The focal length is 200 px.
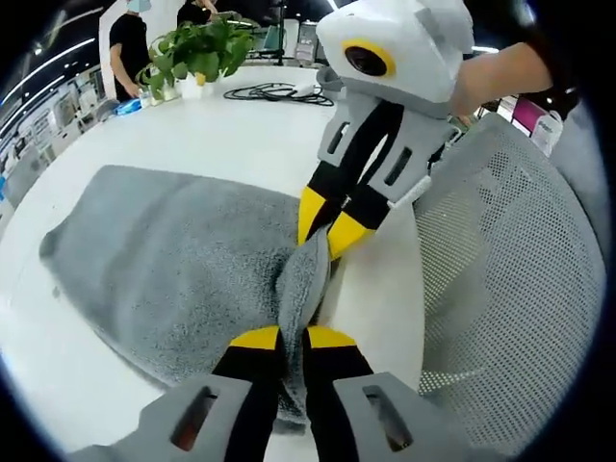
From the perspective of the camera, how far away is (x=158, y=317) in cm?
10.7

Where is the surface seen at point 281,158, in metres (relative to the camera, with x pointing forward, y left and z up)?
(0.253, 0.025, 0.099)

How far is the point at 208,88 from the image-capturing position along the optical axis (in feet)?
1.55

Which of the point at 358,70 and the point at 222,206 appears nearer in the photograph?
the point at 358,70

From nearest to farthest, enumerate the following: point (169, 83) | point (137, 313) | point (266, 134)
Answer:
1. point (137, 313)
2. point (266, 134)
3. point (169, 83)

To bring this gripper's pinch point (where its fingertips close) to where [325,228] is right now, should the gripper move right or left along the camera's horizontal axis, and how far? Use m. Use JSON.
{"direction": "right", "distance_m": 0.021}

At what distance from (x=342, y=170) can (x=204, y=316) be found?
0.13m

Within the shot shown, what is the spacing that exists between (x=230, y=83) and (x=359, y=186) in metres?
0.84

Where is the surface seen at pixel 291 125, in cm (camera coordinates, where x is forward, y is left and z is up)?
(33.2, 1.7, 19.5)

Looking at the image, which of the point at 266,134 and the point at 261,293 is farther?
the point at 266,134

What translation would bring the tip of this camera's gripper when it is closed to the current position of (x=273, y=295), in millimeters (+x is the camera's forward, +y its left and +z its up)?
(1, 14, 11)

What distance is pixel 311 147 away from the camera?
0.28m

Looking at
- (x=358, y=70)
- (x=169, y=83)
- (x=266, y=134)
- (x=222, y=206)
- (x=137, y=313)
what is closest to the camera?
(x=358, y=70)

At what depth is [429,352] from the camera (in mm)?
114

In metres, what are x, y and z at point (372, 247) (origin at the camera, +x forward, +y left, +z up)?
(0.175, -0.064, -0.012)

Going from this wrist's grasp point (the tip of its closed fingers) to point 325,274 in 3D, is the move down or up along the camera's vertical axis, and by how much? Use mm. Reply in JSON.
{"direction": "up", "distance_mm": 25}

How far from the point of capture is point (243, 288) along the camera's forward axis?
0.414ft

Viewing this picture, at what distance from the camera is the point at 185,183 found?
189mm

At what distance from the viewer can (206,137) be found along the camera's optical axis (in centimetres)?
28.7

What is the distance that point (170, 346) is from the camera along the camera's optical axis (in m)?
0.10

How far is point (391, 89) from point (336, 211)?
0.09 metres

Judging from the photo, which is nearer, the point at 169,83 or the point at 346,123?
the point at 346,123

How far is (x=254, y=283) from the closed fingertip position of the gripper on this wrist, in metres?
0.03

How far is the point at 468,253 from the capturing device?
13.9 centimetres

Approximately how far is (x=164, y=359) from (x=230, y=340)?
49 millimetres

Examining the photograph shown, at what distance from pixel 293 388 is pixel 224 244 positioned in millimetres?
109

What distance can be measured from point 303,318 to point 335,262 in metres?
0.07
